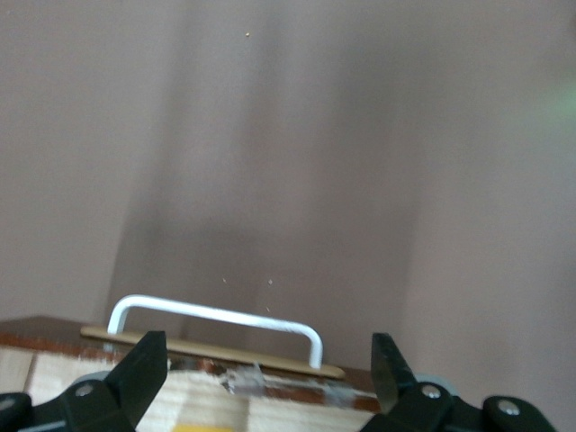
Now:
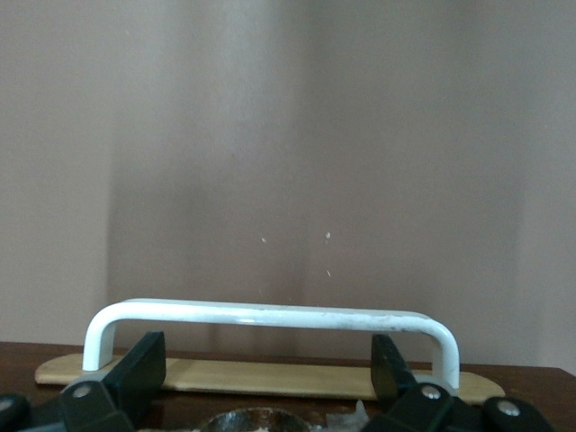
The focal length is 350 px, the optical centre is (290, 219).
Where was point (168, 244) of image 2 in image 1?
[155, 276]
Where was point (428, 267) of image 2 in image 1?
[339, 312]
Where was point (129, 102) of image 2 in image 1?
[143, 173]
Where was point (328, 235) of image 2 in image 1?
[270, 281]
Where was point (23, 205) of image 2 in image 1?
[55, 236]
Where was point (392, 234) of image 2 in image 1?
[316, 285]
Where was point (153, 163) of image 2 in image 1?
[153, 217]
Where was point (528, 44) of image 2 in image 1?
[417, 167]
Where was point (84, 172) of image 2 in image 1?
[103, 218]
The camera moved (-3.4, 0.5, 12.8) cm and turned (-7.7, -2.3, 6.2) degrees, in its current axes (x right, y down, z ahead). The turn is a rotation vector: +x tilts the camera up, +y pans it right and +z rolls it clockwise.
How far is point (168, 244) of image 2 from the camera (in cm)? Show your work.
Same point in image 1: (155, 276)
Lens distortion: small
Without the rotation = (155, 276) rotated by (7.7, 2.3, -6.2) degrees = (177, 241)
Disparity in x = 177 − 168 = 9 px, too small to triangulate
Estimated depth ≈ 30.0 cm
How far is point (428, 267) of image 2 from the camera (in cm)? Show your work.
Same point in image 1: (339, 312)
Lens distortion: small
Without the rotation = (339, 312) rotated by (7.7, 2.3, -6.2) degrees = (359, 257)
Disparity in x = 359 − 428 = -69 px
Pixels from centre = 359 − 290 = 69 px
Depth = (focal length × move right − pixels from centre × move ahead) ÷ disparity = (350 × (-3.4) − 69 × 12.8) ÷ (-69) = (-1190 − 883.2) ÷ (-69) = -2073.2 ÷ (-69) = 30.0 cm
